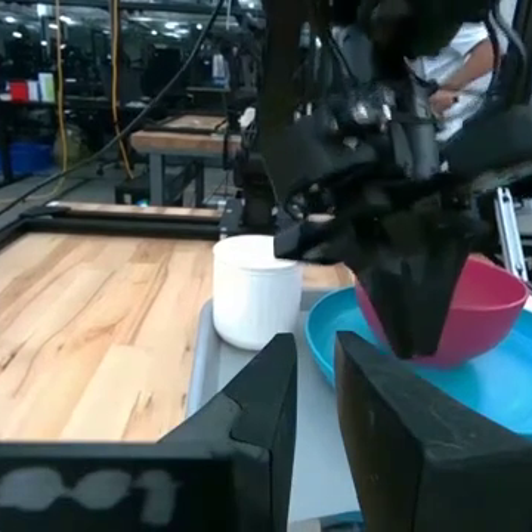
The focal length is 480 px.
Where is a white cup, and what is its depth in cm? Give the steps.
Pixel: (259, 280)
Endpoints: (213, 292), (300, 292)
Apparent size = 300 - 213 = 87 px
True size ≈ 8.1 cm
Distance = focal length · true size / apparent size = 480 · 8.1 / 87 = 44.7 cm
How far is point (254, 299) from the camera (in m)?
0.427
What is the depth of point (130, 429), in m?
0.352
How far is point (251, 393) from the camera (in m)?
0.074
